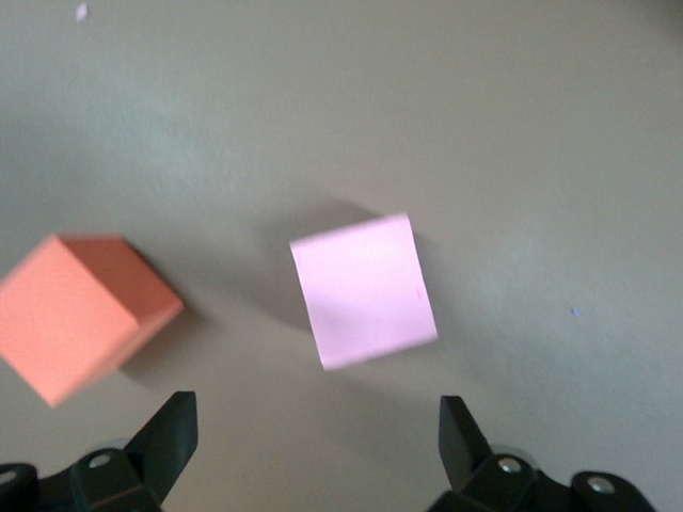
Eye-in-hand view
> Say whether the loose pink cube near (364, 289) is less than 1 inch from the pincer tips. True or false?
false
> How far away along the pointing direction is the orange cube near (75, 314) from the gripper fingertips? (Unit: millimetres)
42
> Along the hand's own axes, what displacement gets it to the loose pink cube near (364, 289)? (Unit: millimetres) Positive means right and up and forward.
20, 44, 44
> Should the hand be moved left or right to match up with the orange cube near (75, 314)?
left
